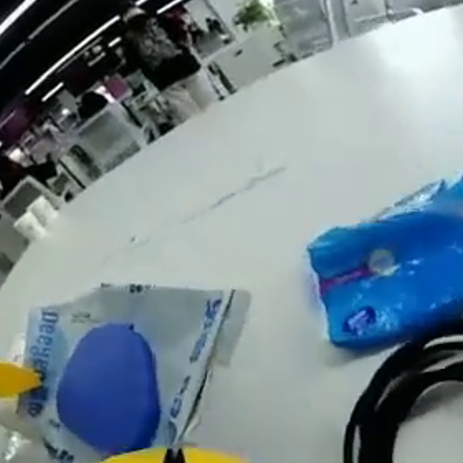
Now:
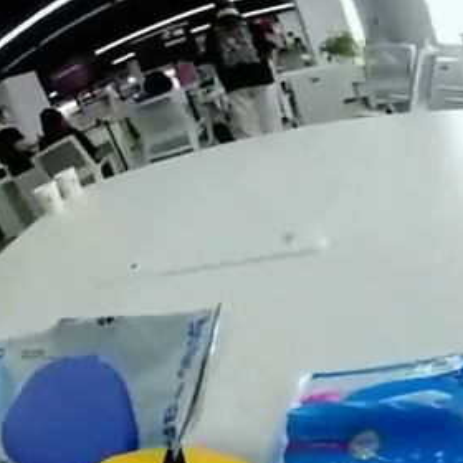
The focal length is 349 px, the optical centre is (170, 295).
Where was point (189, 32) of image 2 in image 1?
[107, 46]
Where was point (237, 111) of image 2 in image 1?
[175, 105]
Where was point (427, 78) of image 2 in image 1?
[340, 15]
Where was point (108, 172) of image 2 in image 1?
[71, 199]
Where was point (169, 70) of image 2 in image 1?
[99, 87]
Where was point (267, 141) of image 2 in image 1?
[210, 111]
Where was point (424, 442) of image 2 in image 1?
[431, 242]
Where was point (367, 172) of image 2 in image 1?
[308, 101]
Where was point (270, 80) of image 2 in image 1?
[197, 67]
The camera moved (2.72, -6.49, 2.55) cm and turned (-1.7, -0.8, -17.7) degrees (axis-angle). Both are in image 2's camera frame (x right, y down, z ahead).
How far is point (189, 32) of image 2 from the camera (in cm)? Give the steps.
Same point in image 1: (107, 46)
Lens distortion: too large to triangulate
Depth ≈ 250.3 cm
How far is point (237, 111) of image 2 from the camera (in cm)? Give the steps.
Same point in image 1: (175, 105)
Lens distortion: too large to triangulate
Depth ≈ 231.1 cm
